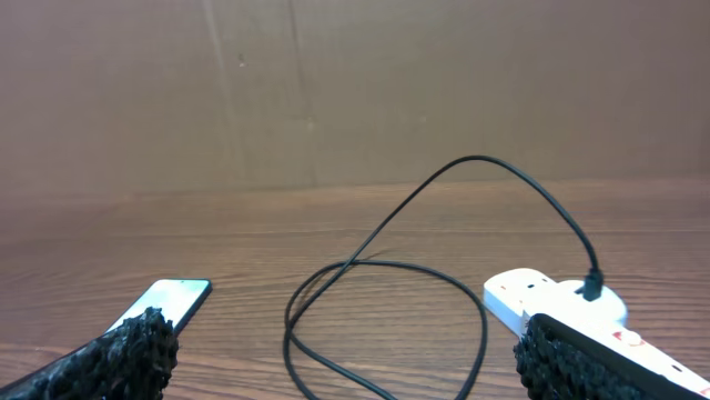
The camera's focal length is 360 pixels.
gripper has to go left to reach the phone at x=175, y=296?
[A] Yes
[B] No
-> A
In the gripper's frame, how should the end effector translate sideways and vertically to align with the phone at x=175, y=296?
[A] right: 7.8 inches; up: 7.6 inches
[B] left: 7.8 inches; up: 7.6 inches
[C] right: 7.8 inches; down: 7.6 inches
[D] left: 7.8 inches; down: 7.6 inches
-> D
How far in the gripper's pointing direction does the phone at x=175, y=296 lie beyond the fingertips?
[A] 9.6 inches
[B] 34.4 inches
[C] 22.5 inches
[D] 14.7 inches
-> A
